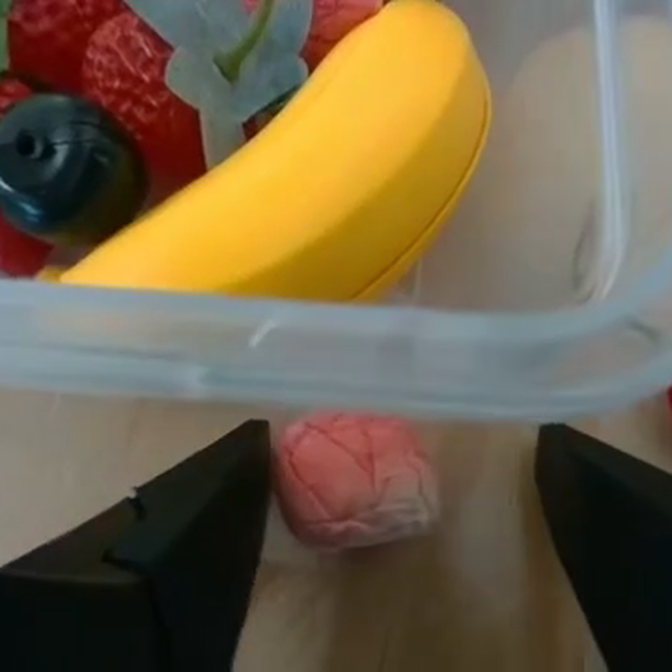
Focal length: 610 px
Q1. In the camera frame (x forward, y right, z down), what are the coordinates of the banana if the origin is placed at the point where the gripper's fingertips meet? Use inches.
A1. (-0.5, -0.7, -1.5)

